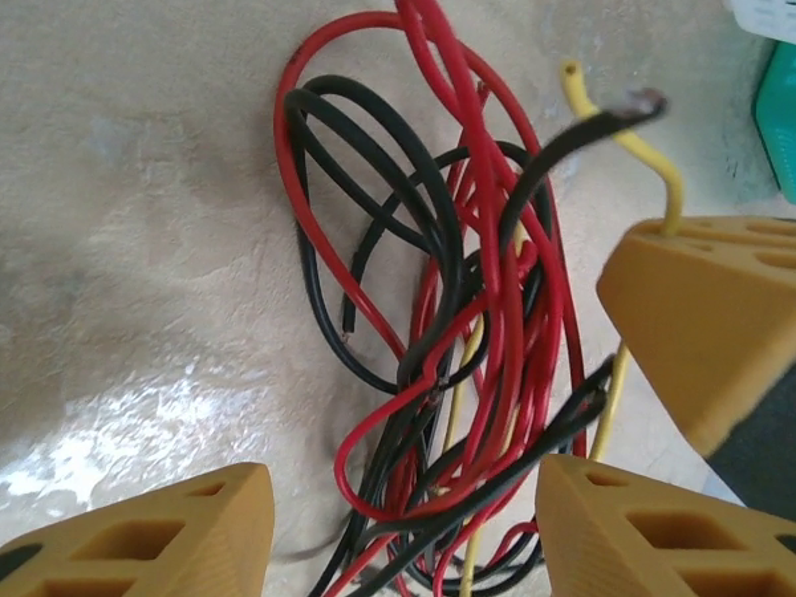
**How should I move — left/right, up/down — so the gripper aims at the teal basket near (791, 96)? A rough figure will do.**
right 23 centimetres, up 4 centimetres

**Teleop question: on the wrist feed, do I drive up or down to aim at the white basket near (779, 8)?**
up

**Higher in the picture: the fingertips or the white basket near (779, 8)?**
the white basket near (779, 8)

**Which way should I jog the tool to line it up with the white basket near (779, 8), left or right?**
right

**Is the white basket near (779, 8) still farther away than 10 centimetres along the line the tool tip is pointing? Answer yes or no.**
yes

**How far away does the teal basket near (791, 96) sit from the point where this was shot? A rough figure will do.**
30 centimetres

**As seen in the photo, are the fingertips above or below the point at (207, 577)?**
above

